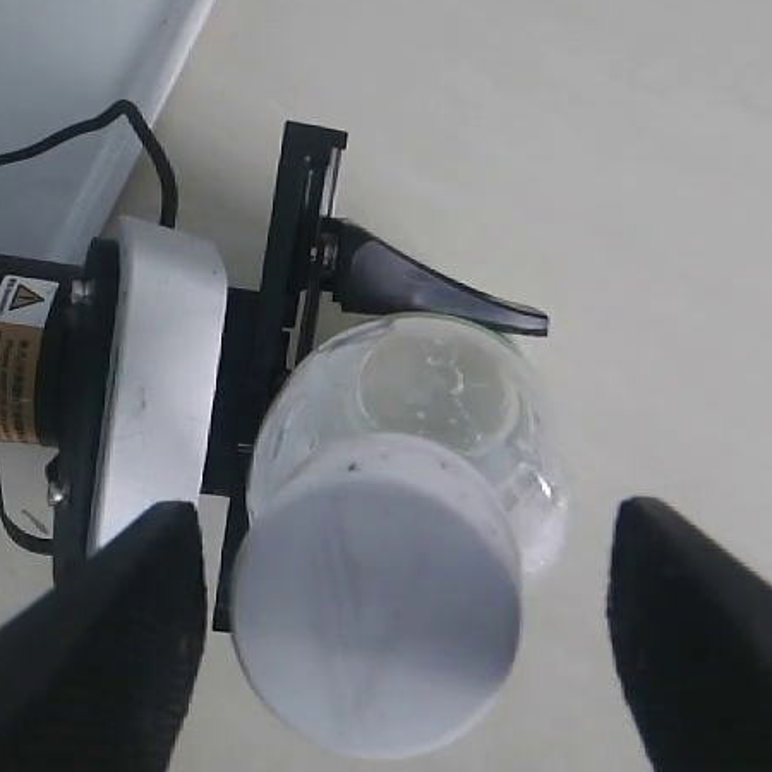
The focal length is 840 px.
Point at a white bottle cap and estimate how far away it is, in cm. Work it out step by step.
Pixel: (378, 587)
Edge pixels: (234, 597), (518, 597)
Apparent span = 518 − 234 = 284 px
Actual span ≈ 3.7 cm
Depth = focal length × actual span / apparent span = 840 × 3.7 / 284 = 10.9 cm
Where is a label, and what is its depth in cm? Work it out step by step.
Pixel: (12, 333)
Edge pixels: (4, 439), (24, 278)
Apparent span = √((24 − 4)² + (439 − 278)²) = 162 px
Actual span ≈ 4.7 cm
Depth = focal length × actual span / apparent span = 840 × 4.7 / 162 = 24.4 cm
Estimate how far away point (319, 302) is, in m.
0.268
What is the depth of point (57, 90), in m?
0.343
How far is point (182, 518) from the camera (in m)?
0.109
